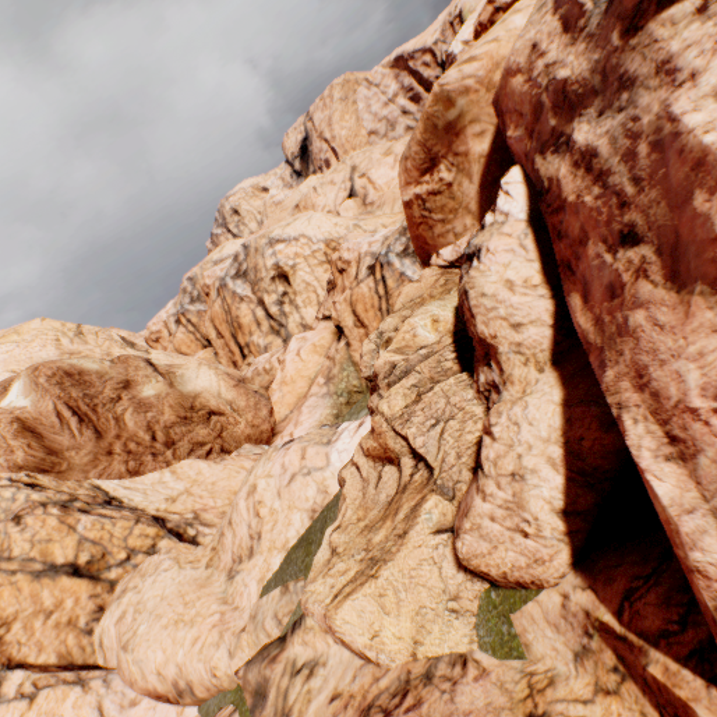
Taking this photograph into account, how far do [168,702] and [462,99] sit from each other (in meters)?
15.0

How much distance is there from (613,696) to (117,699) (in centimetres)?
1297

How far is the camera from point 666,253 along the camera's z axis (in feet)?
12.0

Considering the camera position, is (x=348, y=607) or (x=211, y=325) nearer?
(x=348, y=607)

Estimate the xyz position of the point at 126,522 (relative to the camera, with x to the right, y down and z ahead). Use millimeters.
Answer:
(-9043, 6387, 16593)

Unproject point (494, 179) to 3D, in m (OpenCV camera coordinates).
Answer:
(2.33, -3.08, 8.04)

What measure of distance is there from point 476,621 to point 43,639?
46.1 ft

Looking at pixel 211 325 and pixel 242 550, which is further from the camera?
pixel 211 325

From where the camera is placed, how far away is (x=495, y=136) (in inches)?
306

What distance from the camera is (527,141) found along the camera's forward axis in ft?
20.6

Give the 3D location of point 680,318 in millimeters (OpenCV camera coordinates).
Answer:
(2367, -283, 3442)

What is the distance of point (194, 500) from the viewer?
2061 cm

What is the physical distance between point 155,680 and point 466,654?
9.20 metres

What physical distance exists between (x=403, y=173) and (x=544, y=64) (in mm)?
3773

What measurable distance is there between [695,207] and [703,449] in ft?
5.58

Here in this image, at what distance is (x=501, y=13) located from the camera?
5451cm

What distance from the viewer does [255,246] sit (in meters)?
47.2

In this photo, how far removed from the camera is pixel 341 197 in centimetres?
6034

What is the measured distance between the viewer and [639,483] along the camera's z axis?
4851 mm

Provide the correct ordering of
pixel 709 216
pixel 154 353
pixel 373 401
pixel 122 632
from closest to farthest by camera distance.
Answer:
pixel 709 216 < pixel 373 401 < pixel 122 632 < pixel 154 353

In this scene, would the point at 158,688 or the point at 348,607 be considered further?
the point at 158,688

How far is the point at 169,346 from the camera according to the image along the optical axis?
63.5m

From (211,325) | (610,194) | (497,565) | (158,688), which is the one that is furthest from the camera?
(211,325)
